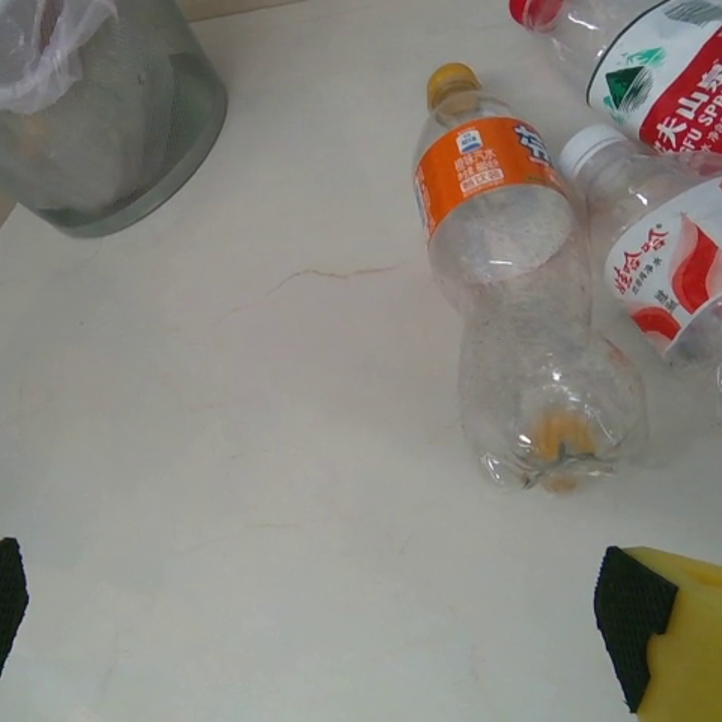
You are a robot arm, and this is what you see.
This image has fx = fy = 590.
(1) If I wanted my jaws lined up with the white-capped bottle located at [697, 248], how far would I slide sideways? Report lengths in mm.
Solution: 147 right
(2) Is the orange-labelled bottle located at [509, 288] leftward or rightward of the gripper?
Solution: right
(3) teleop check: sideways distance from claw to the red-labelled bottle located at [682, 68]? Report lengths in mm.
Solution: 175 right
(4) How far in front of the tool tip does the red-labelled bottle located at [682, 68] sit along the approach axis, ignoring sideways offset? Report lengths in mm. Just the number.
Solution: 241
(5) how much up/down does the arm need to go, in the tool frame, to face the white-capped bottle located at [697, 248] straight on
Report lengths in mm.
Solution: 10 up
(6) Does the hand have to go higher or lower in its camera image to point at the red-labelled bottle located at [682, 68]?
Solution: up
